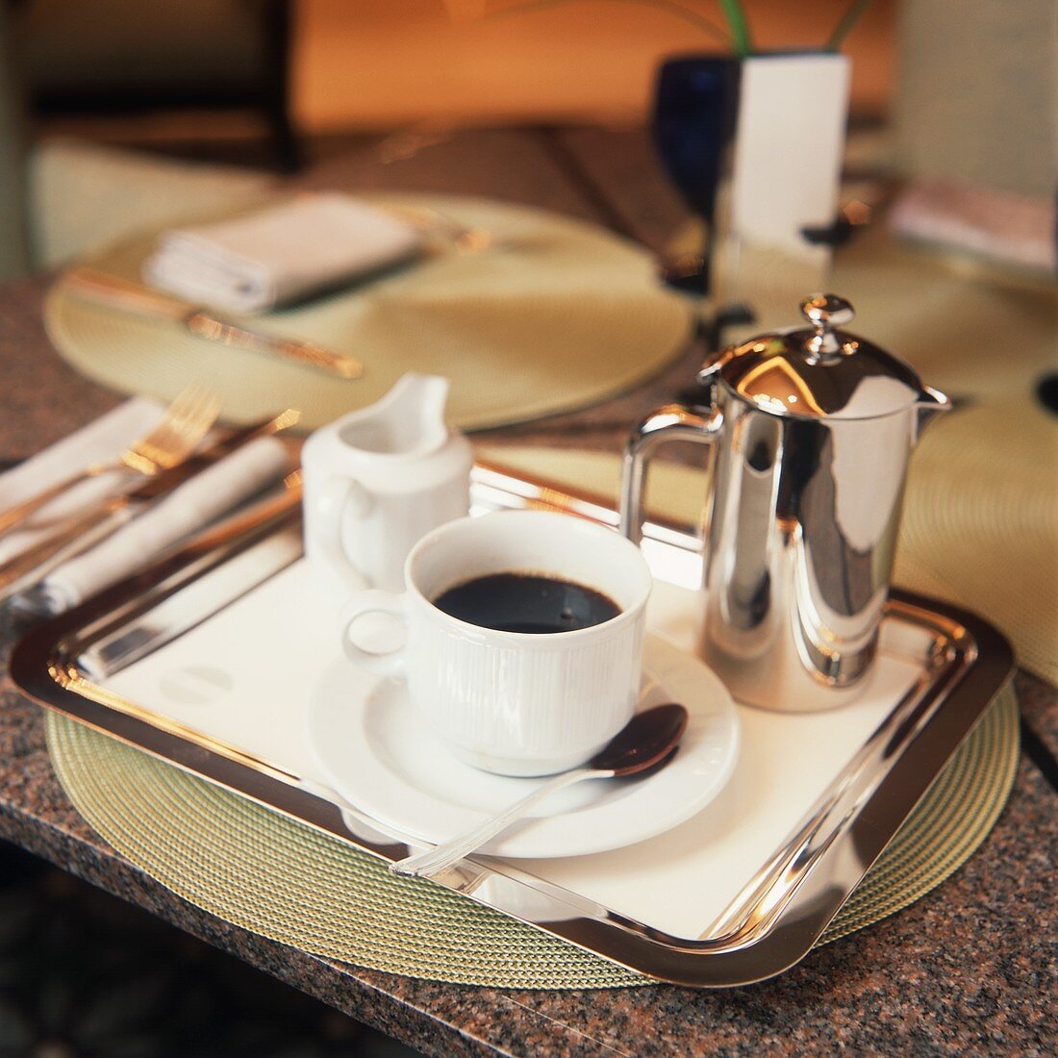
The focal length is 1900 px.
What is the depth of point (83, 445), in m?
0.909
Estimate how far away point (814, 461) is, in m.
0.679
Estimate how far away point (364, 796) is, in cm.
64.9
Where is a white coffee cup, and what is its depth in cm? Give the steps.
Location: (516, 667)
Edges: (346, 611), (641, 667)
Size in pixels = √((641 - 346)² + (667 - 611)²) = 300 px
Actual size ≈ 10.3 cm
Distance = focal length × actual size / size in pixels = 1900 × 10.3 / 300 = 65.2 cm
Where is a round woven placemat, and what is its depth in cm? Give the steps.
Location: (440, 919)
Edges: (113, 845), (965, 860)
Size in pixels = √((965 - 113)² + (860 - 845)²) = 852 px
Actual size ≈ 29.7 cm
Distance = focal length × actual size / size in pixels = 1900 × 29.7 / 852 = 66.2 cm
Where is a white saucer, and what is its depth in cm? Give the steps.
Location: (466, 794)
Edges: (317, 763), (733, 766)
Size in pixels = √((733 - 317)² + (766 - 763)²) = 416 px
Actual size ≈ 14.5 cm
Distance = focal length × actual size / size in pixels = 1900 × 14.5 / 416 = 66.2 cm
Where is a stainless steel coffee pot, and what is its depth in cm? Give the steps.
Location: (795, 504)
Edges: (780, 710), (812, 297)
Size in pixels = √((812 - 780)² + (710 - 297)²) = 414 px
Actual size ≈ 15.2 cm
Distance = focal length × actual size / size in pixels = 1900 × 15.2 / 414 = 69.8 cm
